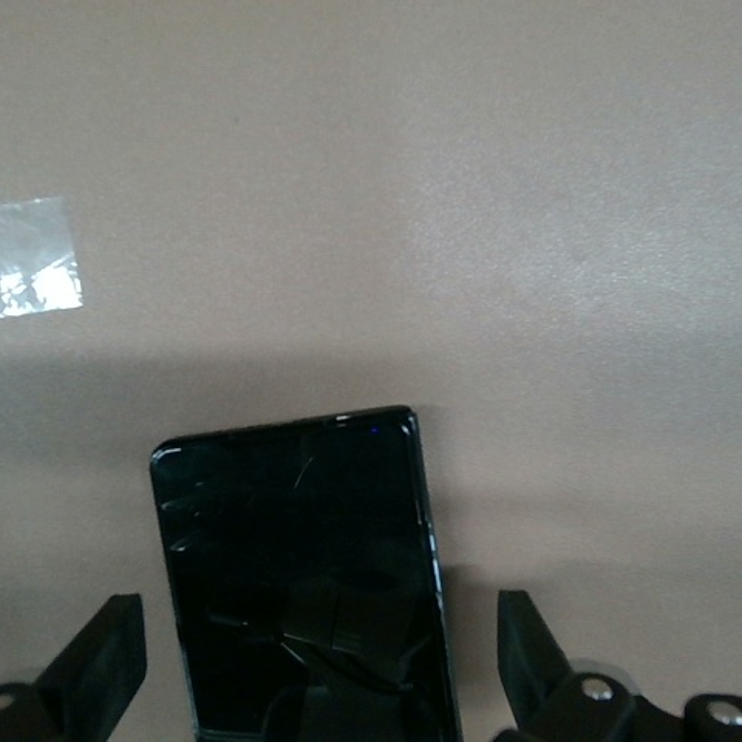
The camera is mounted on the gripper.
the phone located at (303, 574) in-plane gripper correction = Left: 0.4 cm, up: 1.5 cm
